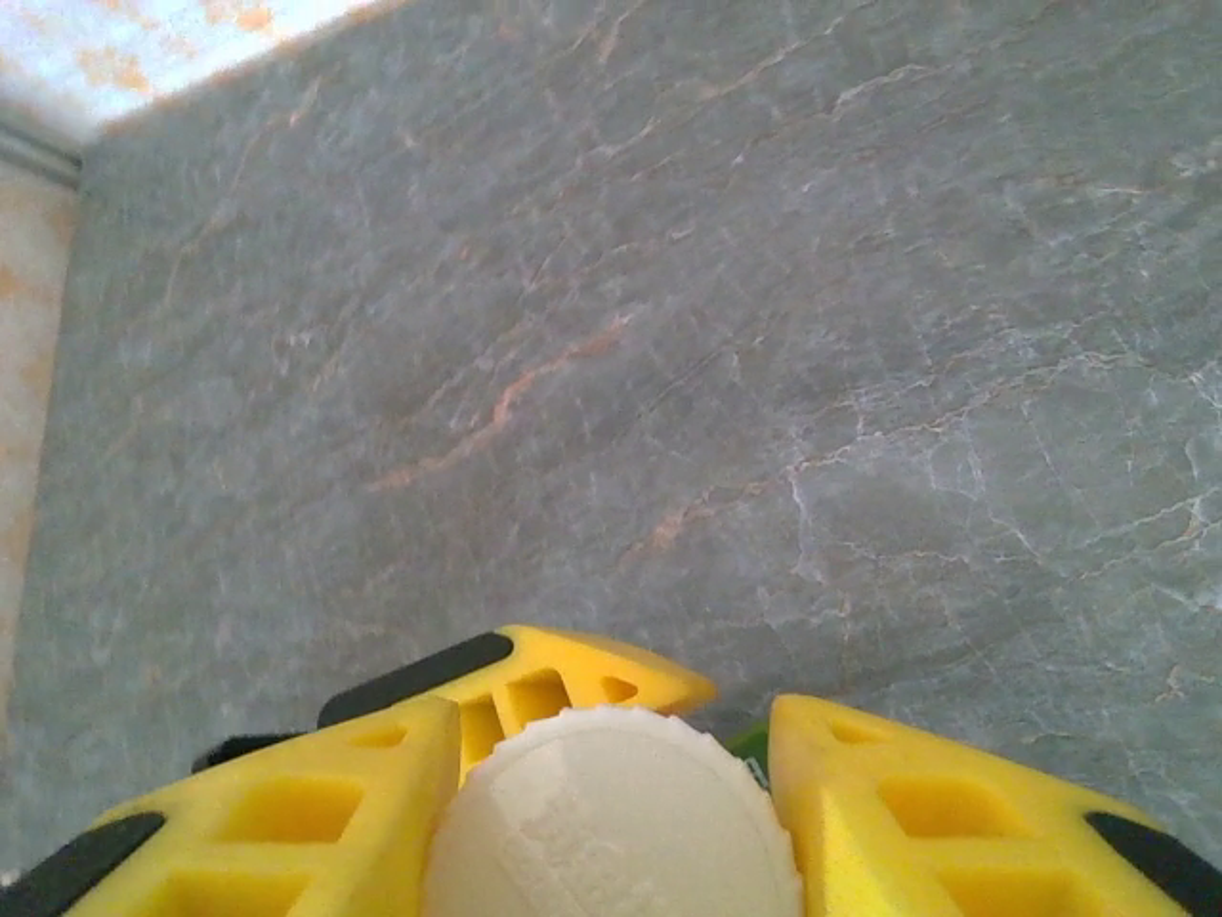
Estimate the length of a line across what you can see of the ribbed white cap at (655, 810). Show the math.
True size ~ 3.4 cm
Edges: (447, 810), (774, 810)
Size in pixels = 774 - 447 = 327 px
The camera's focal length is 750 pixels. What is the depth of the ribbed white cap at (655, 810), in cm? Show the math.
Depth = focal length * true size / size in pixels = 750 * 3.4 / 327 = 7.8 cm
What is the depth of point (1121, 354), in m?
0.269
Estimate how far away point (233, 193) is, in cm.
52.9
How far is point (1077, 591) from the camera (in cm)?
26.4
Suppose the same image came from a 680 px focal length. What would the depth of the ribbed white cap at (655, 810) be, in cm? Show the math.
Depth = focal length * true size / size in pixels = 680 * 3.4 / 327 = 7.1 cm
